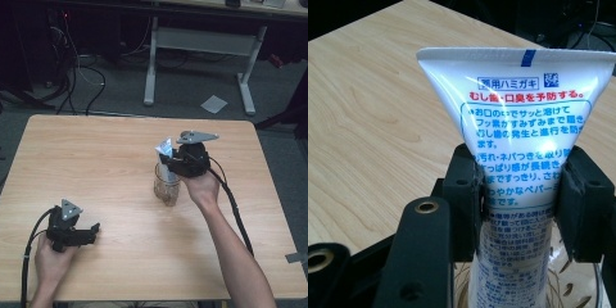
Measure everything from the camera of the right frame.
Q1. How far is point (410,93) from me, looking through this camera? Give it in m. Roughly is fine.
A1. Point (410,93) sits about 0.36 meters away.

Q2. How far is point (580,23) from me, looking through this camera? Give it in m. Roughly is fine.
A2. Point (580,23) sits about 1.60 meters away.

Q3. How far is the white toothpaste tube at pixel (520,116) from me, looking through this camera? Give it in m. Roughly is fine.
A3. The white toothpaste tube at pixel (520,116) sits about 0.09 meters away.

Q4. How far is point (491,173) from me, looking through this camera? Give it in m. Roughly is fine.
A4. Point (491,173) sits about 0.09 meters away.

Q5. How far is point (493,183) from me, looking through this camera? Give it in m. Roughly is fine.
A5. Point (493,183) sits about 0.09 meters away.

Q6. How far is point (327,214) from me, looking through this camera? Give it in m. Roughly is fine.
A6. Point (327,214) sits about 0.26 meters away.

